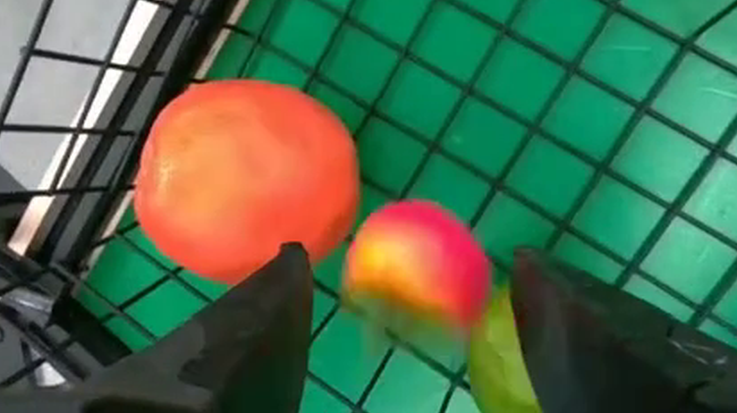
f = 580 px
* **the orange-red tomato at x=251, y=177 vs the small red-yellow fruit at x=414, y=267 nearest fingers:** the small red-yellow fruit
